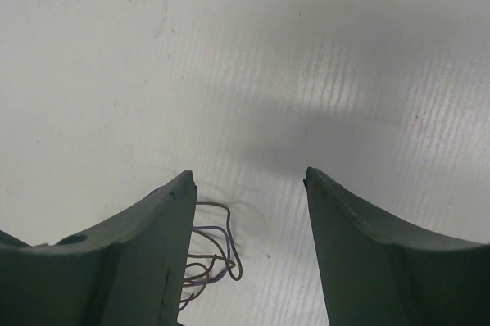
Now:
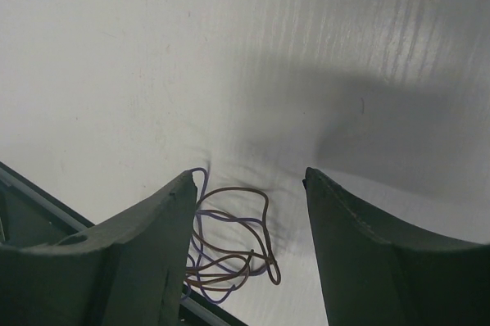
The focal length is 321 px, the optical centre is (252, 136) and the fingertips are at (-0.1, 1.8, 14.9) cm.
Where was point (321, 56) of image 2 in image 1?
[276, 98]
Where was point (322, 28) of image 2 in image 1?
[277, 76]
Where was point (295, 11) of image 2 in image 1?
[258, 62]
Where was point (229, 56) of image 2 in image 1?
[201, 93]
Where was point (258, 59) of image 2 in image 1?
[226, 96]
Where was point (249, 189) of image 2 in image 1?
[212, 203]
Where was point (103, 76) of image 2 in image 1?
[75, 103]
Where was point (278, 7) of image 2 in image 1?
[244, 58]
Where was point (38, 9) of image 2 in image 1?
[10, 36]
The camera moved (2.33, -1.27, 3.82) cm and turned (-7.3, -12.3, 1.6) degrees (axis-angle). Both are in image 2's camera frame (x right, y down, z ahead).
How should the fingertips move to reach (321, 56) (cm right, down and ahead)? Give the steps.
In image 1: (276, 98)
Lens distortion: small
Corrected for the turn = (276, 98) rotated by (7.3, 12.3, -1.6) degrees = (347, 51)
Disparity in x = 347 − 321 = 26 px
Pixels from centre = 347 − 252 = 95 px
Depth = (focal length × move right − pixels from centre × move ahead) ÷ disparity = (321 × 2.33 − 95 × 3.82) ÷ 26 = (747.93 − 362.9) ÷ 26 = 385.03 ÷ 26 = 14.8 cm
Right of the camera = (x − centre x) × depth ÷ focal length = (321 − 252) × 14.8 ÷ 321 = 3.2 cm
Down from the camera = (y − centre y) × depth ÷ focal length = (56 − 136) × 14.8 ÷ 321 = -3.7 cm
Offset = (right, down, depth) − fingertips = (3.2, -3.7, 14.8) − (-0.1, 1.8, 14.9) = (3.3, -5.5, -0.1) cm
Would closing now pinch that exact spot? no
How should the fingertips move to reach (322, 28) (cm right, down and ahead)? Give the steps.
In image 1: (277, 76)
Lens distortion: small
Corrected for the turn = (277, 76) rotated by (7.3, 12.3, -1.6) degrees = (348, 27)
Disparity in x = 348 − 322 = 26 px
Pixels from centre = 348 − 252 = 96 px
Depth = (focal length × move right − pixels from centre × move ahead) ÷ disparity = (321 × 2.33 − 96 × 3.82) ÷ 26 = (747.93 − 366.72) ÷ 26 = 381.21 ÷ 26 = 14.7 cm
Right of the camera = (x − centre x) × depth ÷ focal length = (322 − 252) × 14.7 ÷ 321 = 3.2 cm
Down from the camera = (y − centre y) × depth ÷ focal length = (28 − 136) × 14.7 ÷ 321 = -4.9 cm
Offset = (right, down, depth) − fingertips = (3.2, -4.9, 14.7) − (-0.1, 1.8, 14.9) = (3.3, -6.7, -0.2) cm
Would closing now pinch that exact spot? no
